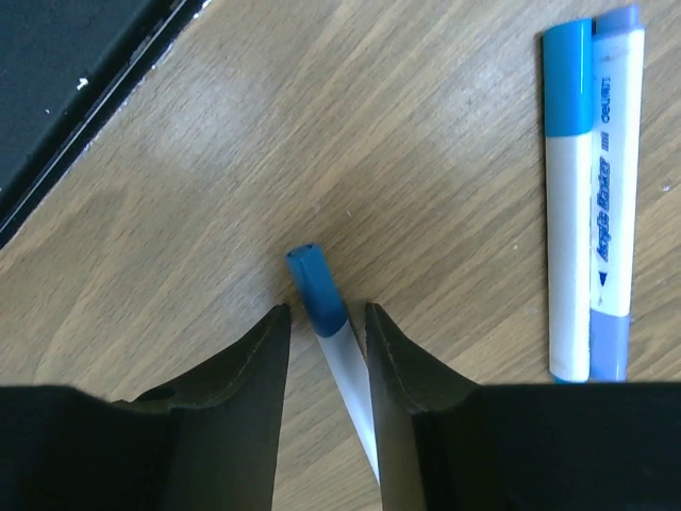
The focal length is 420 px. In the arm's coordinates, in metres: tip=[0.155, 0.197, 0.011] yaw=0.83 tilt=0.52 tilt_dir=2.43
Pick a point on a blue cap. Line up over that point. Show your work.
Blue cap: pixel (318, 287)
Going straight down, the gripper lands at: (326, 312)
Offset right in the image ≈ -0.002 m
Offset up in the image ≈ 0.012 m
Image right, in the arm's axes = (cos(yaw), sin(yaw)) = (cos(0.83), sin(0.83)) = (0.675, 0.738)
Image up, in the arm's axes = (-sin(yaw), cos(yaw)) = (-0.738, 0.675)
Move = offset right × image right + offset up × image up = -0.002 × (0.675, 0.738) + 0.012 × (-0.738, 0.675) = (-0.010, 0.007) m
New position = tip + move = (0.155, 0.197) + (-0.010, 0.007) = (0.145, 0.204) m
Distance to move = √((-0.010)² + 0.007²) = 0.012 m
Already lined up (within 0.02 m)? 0.012 < 0.02, so yes
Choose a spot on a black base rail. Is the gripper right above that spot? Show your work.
Black base rail: pixel (64, 75)
Going straight down, the gripper lands at: (326, 312)
Offset right in the image ≈ -0.079 m
Offset up in the image ≈ 0.079 m
Image right, in the arm's axes = (cos(yaw), sin(yaw)) = (cos(0.83), sin(0.83)) = (0.675, 0.738)
Image up, in the arm's axes = (-sin(yaw), cos(yaw)) = (-0.738, 0.675)
Move = offset right × image right + offset up × image up = -0.079 × (0.675, 0.738) + 0.079 × (-0.738, 0.675) = (-0.112, -0.005) m
New position = tip + move = (0.155, 0.197) + (-0.112, -0.005) = (0.043, 0.192) m
Distance to move = √((-0.112)² + (-0.005)²) = 0.112 m
Lined up (within 0.02 m)? 0.112 ≥ 0.02, so no
